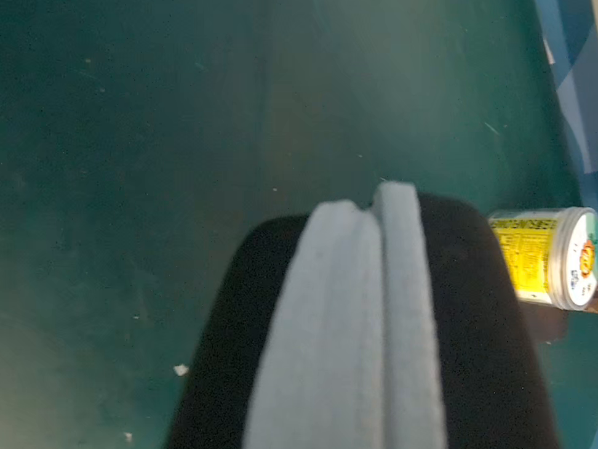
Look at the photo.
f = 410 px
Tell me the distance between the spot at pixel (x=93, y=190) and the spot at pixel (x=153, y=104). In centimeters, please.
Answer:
A string stretched from the spot at pixel (x=93, y=190) to the spot at pixel (x=153, y=104) would measure 4.7 cm.
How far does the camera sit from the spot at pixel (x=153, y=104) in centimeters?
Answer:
The spot at pixel (x=153, y=104) sits 21.7 cm from the camera.
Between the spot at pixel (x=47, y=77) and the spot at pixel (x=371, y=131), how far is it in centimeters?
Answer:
As the crow flies, the spot at pixel (x=371, y=131) to the spot at pixel (x=47, y=77) is 17.9 cm.
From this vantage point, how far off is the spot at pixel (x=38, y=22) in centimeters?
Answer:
The spot at pixel (x=38, y=22) has a depth from the camera of 19.4 cm.
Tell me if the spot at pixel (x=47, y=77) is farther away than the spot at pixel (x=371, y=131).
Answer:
No.
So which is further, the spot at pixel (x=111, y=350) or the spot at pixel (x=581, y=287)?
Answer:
Of the spot at pixel (x=111, y=350) and the spot at pixel (x=581, y=287), the one farther from the camera is the spot at pixel (x=581, y=287).
